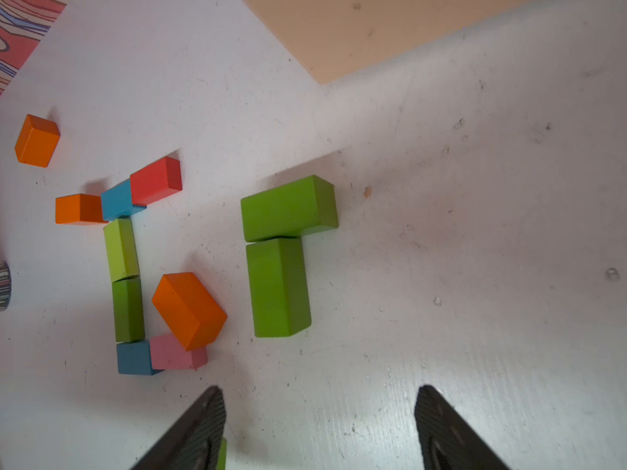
Q1. What is the real-world size of the orange block at 193,315 at its longest in metres? Round it. Leave out the unit.
A1. 0.07

